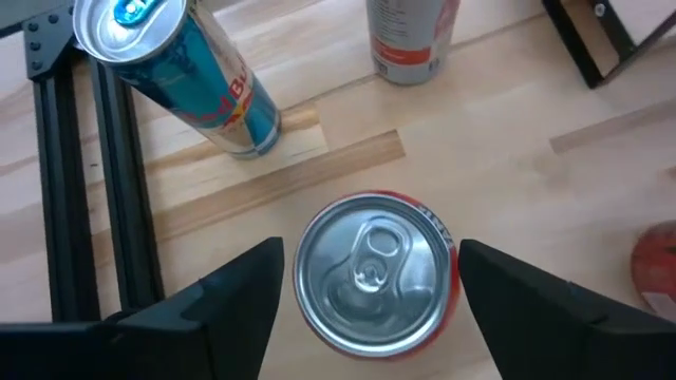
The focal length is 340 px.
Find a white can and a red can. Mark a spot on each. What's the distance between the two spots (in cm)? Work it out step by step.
White can: at (410, 38), depth: about 20.3 cm
Red can: at (376, 271), depth: about 12.2 cm
Difference in the image plane: about 12.4 cm
Depth difference = 20.3 - 12.2 = 8.1 cm
Distance = sqrt(difference in the image plane^2 + depth difference^2) = sqrt(12.4^2 + 8.1^2) = 14.8 cm
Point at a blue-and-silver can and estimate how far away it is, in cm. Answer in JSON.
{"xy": [181, 73], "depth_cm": 15.3}
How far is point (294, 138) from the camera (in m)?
0.265
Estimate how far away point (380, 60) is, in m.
0.240
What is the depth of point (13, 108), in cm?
31.1
